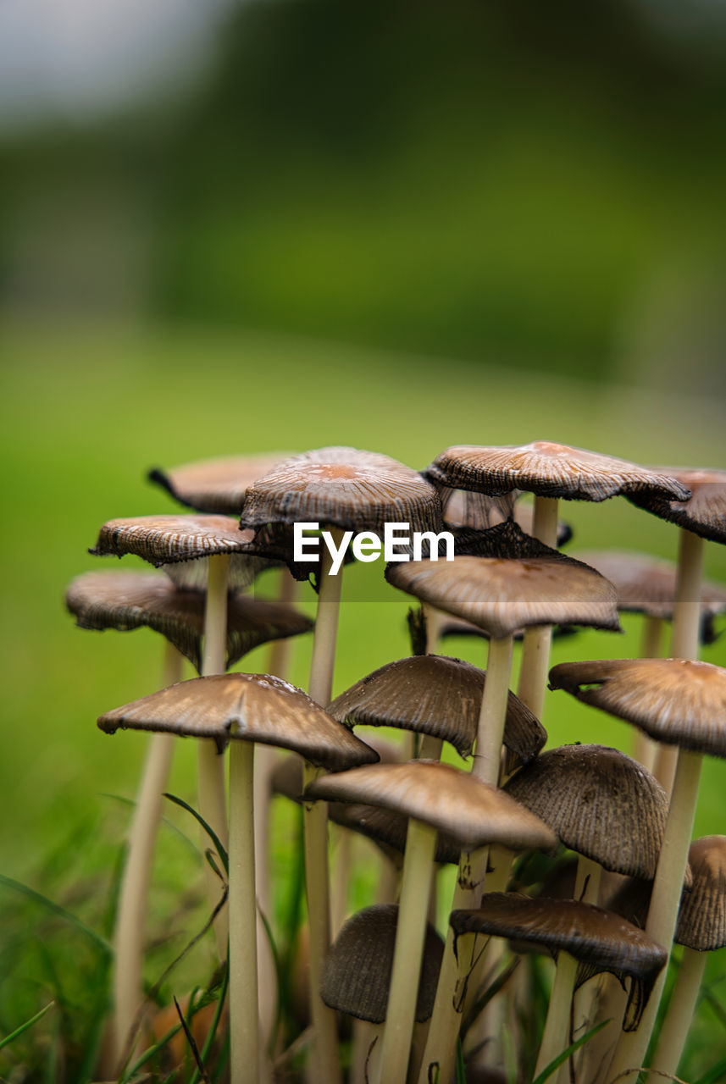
closer: the dark-edged mushroom cap at (244, 716) or the pale mushroom stem at (140, 874): dark-edged mushroom cap
the pale mushroom stem at (140, 874) measured width (inches): 0.2
length (the dark-edged mushroom cap at (244, 716)) (inches): 1.4
